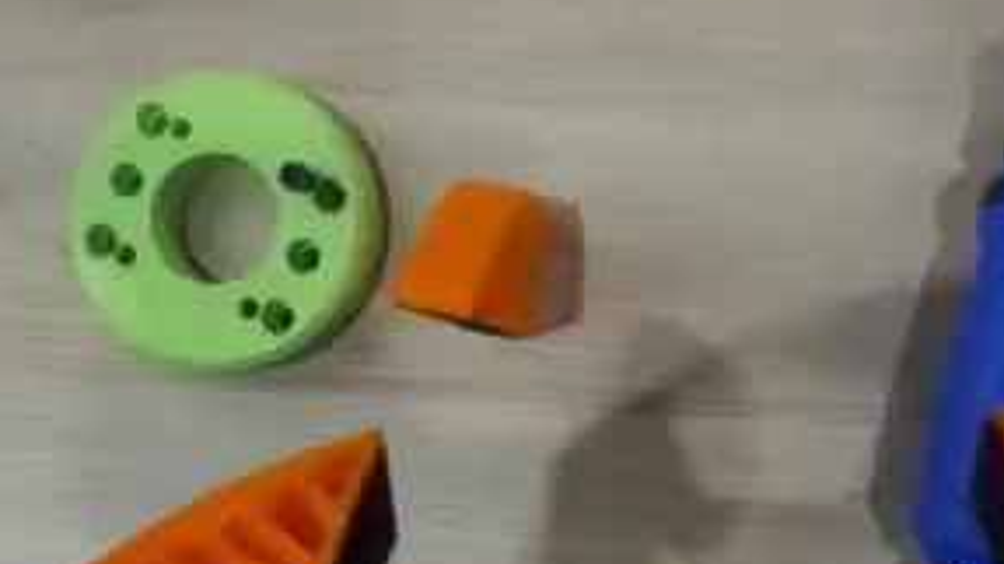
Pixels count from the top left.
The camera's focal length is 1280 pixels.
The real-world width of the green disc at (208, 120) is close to 3.6 in.
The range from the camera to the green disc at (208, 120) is 14.7 in.
